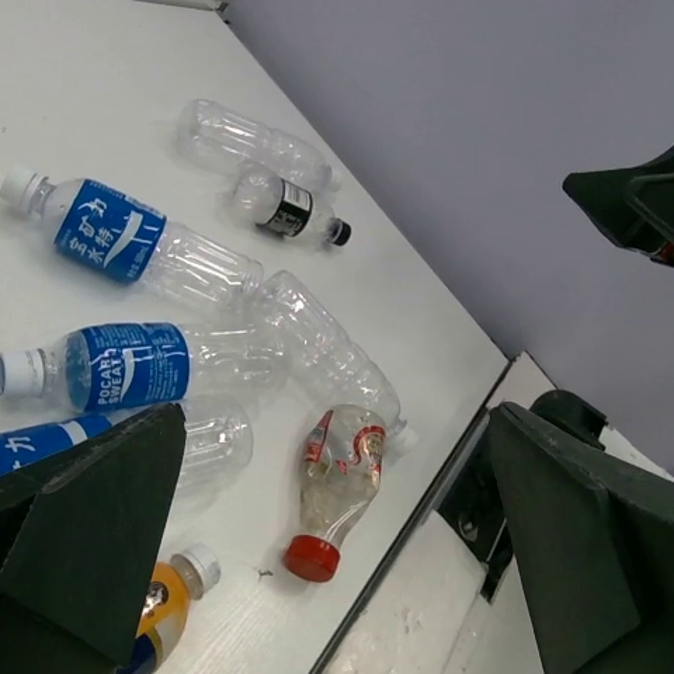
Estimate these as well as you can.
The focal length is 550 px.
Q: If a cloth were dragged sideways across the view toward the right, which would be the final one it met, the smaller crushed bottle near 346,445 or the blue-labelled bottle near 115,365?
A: the smaller crushed bottle
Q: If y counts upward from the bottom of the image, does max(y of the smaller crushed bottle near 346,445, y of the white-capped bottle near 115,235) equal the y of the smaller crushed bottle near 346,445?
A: no
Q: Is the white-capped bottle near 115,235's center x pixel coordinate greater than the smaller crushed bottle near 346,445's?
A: no
